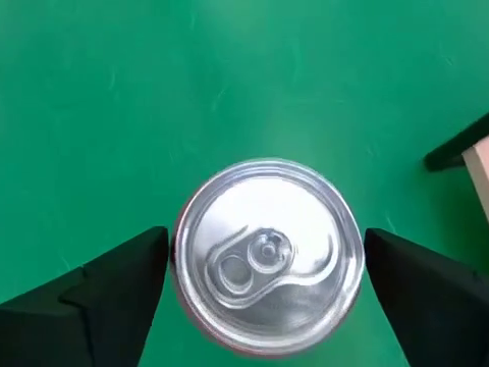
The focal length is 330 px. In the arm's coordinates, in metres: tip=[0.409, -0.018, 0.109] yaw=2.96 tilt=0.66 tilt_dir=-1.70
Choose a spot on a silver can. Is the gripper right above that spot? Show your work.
Silver can: pixel (268, 254)
Where the gripper would land: (267, 241)
Offset right in the picture ~ -0.001 m
Offset up in the picture ~ -0.005 m
Picture right, in the arm's axes = (cos(yaw), sin(yaw)) = (cos(2.96), sin(2.96)) = (-0.984, 0.181)
Picture up, in the arm's axes = (-sin(yaw), cos(yaw)) = (-0.181, -0.984)
Move = offset right * picture right + offset up * picture up = -0.001 * (-0.984, 0.181) + (-0.005) * (-0.181, -0.984) = (0.002, 0.005) m
Target = tip + move = (0.409, -0.018) + (0.002, 0.005) = (0.411, -0.013) m
Length of the move = sqrt(0.002**2 + 0.005**2) = 0.005 m
Lined up (within 0.02 m)? 0.005 < 0.02, so yes
